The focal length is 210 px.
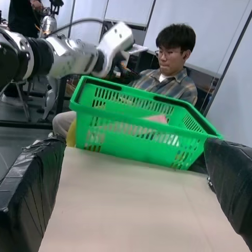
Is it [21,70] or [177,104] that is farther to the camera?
[177,104]

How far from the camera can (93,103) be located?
2.424ft

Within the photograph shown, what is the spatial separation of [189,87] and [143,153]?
1.992ft

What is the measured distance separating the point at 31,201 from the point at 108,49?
0.436 m

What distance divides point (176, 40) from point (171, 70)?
0.145m

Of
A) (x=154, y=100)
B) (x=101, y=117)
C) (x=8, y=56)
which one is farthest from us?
(x=154, y=100)

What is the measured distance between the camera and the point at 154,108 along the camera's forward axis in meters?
0.780

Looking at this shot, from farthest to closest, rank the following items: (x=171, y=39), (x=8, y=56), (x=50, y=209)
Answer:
(x=171, y=39)
(x=8, y=56)
(x=50, y=209)

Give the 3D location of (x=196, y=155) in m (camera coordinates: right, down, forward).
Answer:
(0.195, 0.083, 0.587)

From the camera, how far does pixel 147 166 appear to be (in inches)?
21.95

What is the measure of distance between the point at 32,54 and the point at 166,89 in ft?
2.779

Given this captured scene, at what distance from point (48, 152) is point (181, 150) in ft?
1.746

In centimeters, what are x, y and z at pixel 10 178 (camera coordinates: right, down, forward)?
(-3.4, 1.5, 5.9)

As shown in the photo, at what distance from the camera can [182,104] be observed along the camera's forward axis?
2.562 ft

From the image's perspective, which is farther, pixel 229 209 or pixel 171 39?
pixel 171 39

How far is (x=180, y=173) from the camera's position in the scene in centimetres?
57.1

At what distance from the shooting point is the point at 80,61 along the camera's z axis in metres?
0.404

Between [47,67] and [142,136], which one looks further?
[142,136]

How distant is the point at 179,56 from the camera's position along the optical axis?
103.0 centimetres

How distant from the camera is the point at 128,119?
491 millimetres

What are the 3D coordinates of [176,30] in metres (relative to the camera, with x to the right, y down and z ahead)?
(0.238, -0.453, 0.996)

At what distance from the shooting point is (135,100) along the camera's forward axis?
2.489ft

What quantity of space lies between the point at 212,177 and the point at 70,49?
0.343 m
